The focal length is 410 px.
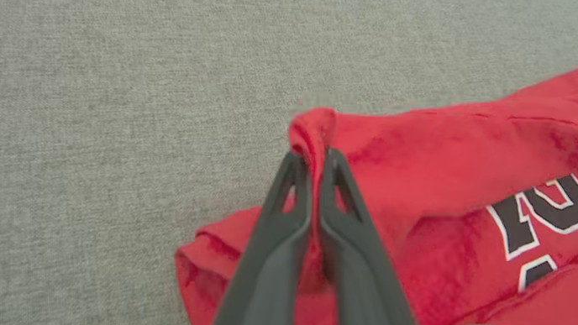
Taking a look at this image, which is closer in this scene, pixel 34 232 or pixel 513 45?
pixel 34 232

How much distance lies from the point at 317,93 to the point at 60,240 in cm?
12.8

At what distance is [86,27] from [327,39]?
4.81 inches

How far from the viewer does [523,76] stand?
0.866 feet

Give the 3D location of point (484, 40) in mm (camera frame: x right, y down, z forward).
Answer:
(133, -83, 271)

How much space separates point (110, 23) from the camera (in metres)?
0.19

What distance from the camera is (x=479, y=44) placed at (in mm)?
268

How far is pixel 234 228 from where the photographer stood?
15.3 cm

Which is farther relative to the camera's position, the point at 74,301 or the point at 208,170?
the point at 208,170

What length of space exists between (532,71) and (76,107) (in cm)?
27.5

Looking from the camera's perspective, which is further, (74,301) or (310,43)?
(310,43)

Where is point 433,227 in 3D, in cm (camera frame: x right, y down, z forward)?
(6.5, 2.9, 18.3)

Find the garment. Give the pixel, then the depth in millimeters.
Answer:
(571, 254), 202 millimeters

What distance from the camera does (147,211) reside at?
157mm

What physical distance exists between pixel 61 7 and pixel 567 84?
0.29 meters

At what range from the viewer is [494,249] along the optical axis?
0.19 meters

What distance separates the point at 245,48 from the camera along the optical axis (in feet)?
0.68

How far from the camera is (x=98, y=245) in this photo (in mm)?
147
